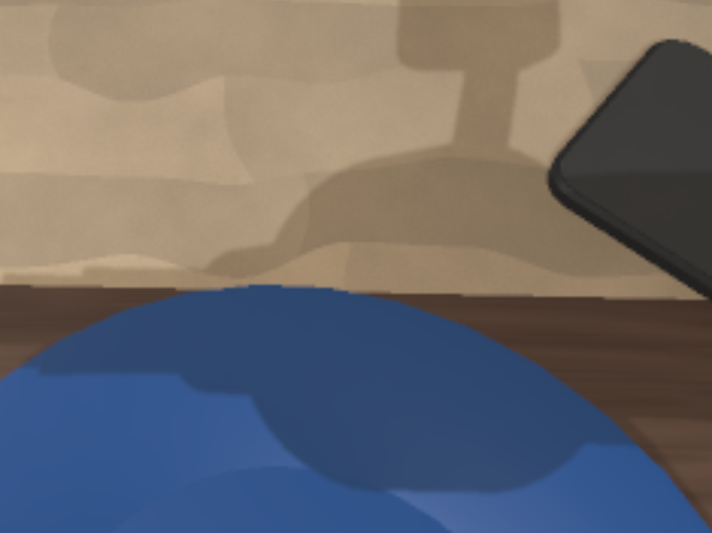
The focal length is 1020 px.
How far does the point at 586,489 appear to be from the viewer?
10.39 inches

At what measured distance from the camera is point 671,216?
0.31 metres

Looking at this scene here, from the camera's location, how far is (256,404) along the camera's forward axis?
0.862ft

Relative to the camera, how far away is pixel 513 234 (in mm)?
310

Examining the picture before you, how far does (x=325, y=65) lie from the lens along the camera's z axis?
330mm
